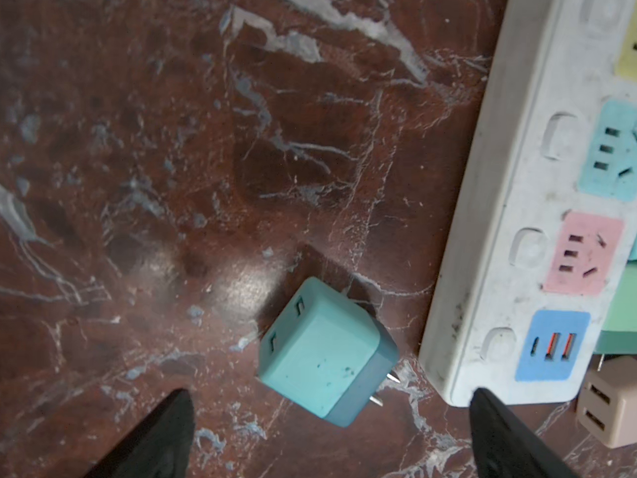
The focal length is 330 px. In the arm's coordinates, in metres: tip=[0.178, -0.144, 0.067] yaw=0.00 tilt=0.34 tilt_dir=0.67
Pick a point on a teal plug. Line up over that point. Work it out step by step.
Teal plug: pixel (327, 348)
Going straight down, the gripper lands at: (307, 338)
Error right in the picture ≈ 0.008 m
Error up in the picture ≈ -0.006 m
Picture right, in the arm's axes = (cos(yaw), sin(yaw)) = (cos(0.00), sin(0.00)) = (1.000, 0.000)
Picture up, in the arm's axes = (-sin(yaw), cos(yaw)) = (0.000, 1.000)
Move = error right × picture right + error up × picture up = 0.008 × (1.000, 0.000) + (-0.006) × (0.000, 1.000) = (0.008, -0.006) m
New position = tip + move = (0.178, -0.144) + (0.008, -0.006) = (0.186, -0.150) m
Length of the move = √(0.008² + (-0.006)²) = 0.010 m
Lined up before moving (within 0.02 m)? 0.010 < 0.02, so yes
